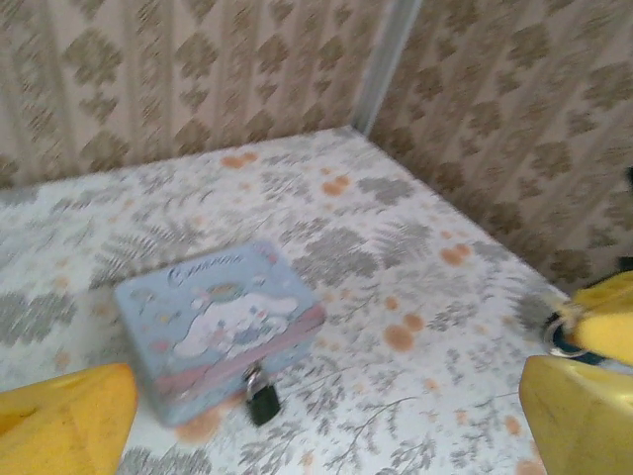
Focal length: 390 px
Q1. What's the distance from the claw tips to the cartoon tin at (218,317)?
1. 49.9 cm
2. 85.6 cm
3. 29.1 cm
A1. 3

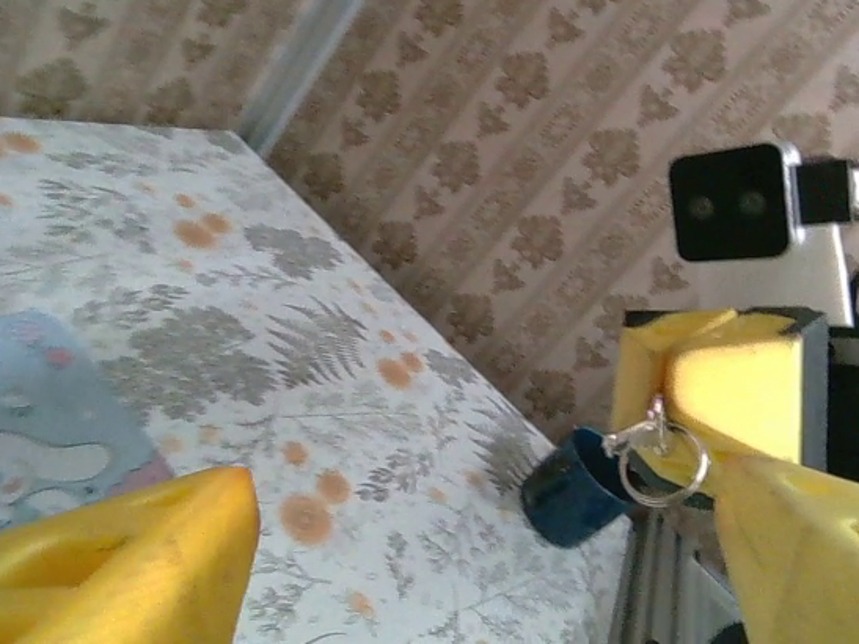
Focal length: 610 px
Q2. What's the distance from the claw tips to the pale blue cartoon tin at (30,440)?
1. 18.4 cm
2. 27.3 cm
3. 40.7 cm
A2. 2

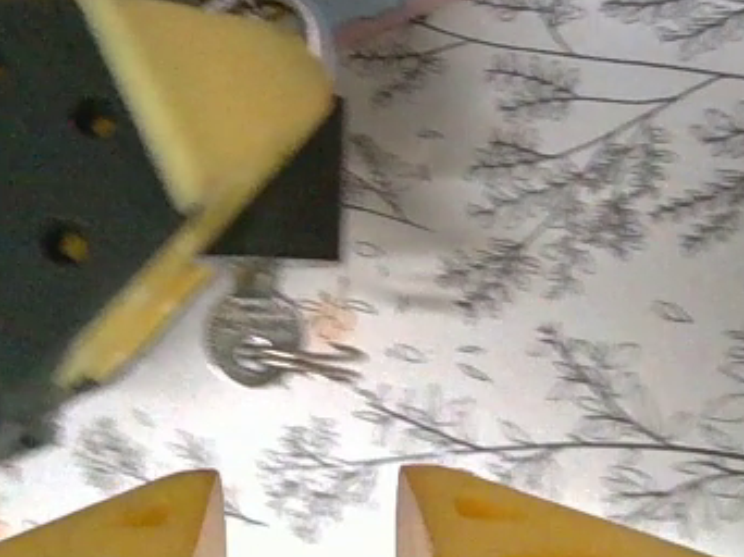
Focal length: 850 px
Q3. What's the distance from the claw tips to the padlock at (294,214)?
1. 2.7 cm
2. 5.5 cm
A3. 2

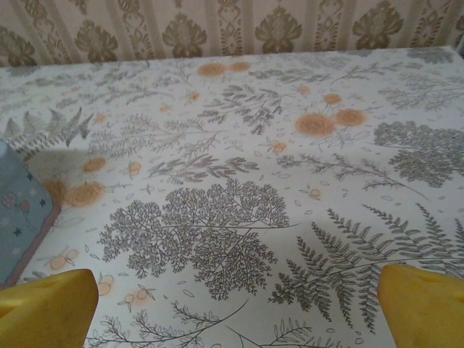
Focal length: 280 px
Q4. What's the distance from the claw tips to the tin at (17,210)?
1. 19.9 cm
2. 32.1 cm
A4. 1

